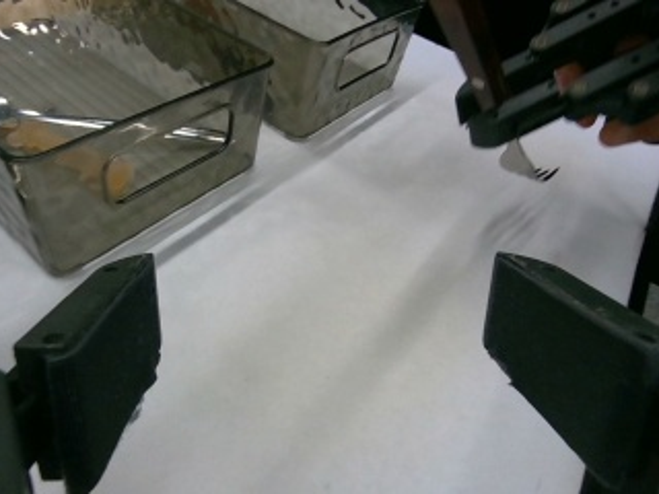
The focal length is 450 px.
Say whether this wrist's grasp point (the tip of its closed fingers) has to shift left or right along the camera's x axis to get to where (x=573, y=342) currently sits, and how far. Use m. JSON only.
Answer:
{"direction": "right", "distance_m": 0.042}

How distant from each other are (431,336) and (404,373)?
0.098 ft

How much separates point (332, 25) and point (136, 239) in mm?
297

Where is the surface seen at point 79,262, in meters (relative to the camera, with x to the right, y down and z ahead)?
(-0.127, 0.008, 0.215)

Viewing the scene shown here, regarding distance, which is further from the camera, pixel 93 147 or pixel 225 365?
pixel 225 365

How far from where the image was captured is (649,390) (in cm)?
6.6

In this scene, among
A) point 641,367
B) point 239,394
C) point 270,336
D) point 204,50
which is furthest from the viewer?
point 204,50

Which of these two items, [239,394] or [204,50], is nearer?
[239,394]

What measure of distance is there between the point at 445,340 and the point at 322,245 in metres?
0.088

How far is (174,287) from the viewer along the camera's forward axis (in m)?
0.227

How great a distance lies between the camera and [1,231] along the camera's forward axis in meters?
0.223

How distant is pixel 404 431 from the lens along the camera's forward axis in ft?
0.680

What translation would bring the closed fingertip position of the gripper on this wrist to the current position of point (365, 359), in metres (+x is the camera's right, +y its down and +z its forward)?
(0.019, 0.049, 0.113)

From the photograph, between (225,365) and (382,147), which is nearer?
(225,365)

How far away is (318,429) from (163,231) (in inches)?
5.39

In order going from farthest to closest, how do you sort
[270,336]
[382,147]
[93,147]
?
1. [382,147]
2. [270,336]
3. [93,147]

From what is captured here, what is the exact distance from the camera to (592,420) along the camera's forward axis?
0.247ft

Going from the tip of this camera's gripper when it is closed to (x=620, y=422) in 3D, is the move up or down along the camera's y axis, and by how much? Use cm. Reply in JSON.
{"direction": "down", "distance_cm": 1.9}

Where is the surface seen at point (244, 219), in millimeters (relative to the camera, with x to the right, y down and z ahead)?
(-53, -17, 271)

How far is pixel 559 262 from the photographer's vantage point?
0.313 m

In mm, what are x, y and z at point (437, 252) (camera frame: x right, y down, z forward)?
(68, 3, 292)

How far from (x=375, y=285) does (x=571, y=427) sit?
183 millimetres

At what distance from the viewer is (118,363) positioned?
2.94 inches

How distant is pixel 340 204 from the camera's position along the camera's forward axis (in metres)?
0.300

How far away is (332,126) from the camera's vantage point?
0.360 m

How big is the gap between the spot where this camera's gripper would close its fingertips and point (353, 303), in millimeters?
137

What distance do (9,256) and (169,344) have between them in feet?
0.323
